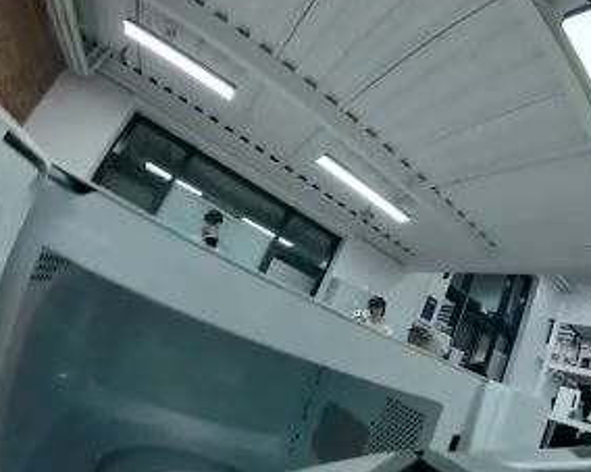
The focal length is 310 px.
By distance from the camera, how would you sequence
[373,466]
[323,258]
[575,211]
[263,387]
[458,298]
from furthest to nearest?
[323,258], [458,298], [575,211], [263,387], [373,466]

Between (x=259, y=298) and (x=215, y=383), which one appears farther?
(x=215, y=383)

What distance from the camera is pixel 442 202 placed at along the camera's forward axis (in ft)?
10.325

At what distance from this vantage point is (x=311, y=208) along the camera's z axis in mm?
4414

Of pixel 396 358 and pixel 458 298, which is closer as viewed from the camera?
pixel 396 358

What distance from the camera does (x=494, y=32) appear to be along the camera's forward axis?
1.474m

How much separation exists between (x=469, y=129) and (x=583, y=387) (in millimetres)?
2483

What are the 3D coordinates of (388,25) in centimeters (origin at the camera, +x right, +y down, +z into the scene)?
(48.7, -138.9, 188.6)

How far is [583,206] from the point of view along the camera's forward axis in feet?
6.434

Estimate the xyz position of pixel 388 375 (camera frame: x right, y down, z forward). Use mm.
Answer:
(60, 98, 200)

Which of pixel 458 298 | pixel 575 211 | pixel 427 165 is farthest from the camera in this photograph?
pixel 458 298

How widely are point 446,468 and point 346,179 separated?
3.173 meters

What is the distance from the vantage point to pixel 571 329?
6.450ft

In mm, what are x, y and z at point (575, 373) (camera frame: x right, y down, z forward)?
(2175, 1058, 1655)

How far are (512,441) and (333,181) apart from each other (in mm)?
3830

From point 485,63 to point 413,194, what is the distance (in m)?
1.567

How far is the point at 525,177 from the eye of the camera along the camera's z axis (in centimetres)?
218.1

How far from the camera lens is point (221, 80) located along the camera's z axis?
9.296 feet

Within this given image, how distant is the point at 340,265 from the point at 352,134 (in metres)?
1.988

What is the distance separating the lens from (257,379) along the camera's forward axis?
17.33 inches

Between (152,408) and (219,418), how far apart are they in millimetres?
92

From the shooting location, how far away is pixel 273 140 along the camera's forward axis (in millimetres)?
3765
